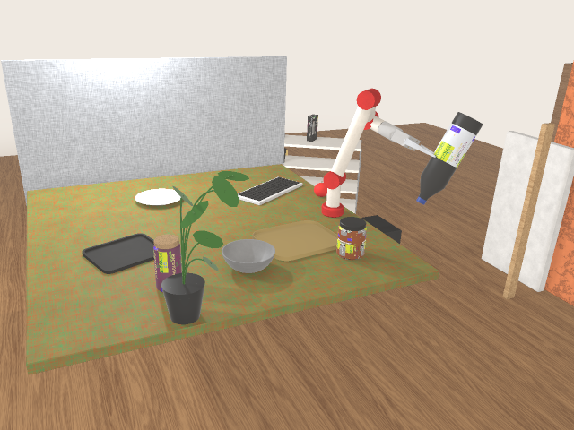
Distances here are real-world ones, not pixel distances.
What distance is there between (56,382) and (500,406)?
1.946 m

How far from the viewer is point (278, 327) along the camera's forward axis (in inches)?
106.46

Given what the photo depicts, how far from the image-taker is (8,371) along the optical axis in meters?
2.325

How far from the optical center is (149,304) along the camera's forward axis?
132.5cm

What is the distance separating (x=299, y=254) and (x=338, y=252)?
126mm

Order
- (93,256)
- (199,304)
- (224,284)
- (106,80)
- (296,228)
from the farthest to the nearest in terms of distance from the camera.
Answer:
(106,80) → (296,228) → (93,256) → (224,284) → (199,304)

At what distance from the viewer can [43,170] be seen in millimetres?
2050

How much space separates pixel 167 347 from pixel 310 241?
120.4 cm

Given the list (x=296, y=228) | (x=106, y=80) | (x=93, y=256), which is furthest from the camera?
(x=106, y=80)

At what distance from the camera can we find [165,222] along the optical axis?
1807mm

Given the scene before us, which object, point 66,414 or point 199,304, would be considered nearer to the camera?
point 199,304

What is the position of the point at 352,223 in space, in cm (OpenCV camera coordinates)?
(19.9, 2.6, 156.6)

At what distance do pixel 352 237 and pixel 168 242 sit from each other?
55.3 cm

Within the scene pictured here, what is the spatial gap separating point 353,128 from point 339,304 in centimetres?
143.1

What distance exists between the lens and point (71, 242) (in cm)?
164.0

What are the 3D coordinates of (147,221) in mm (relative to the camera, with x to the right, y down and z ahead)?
(-493, 24, 1809)

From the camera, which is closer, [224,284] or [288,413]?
[224,284]

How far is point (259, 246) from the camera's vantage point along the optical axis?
1568 millimetres

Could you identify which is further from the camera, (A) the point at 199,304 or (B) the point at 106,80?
(B) the point at 106,80

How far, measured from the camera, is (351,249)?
156.8 cm

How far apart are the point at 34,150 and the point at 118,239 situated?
0.669 meters

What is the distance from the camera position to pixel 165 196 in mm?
2031

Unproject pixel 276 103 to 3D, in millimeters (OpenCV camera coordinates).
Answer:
(-48, -518, 2372)
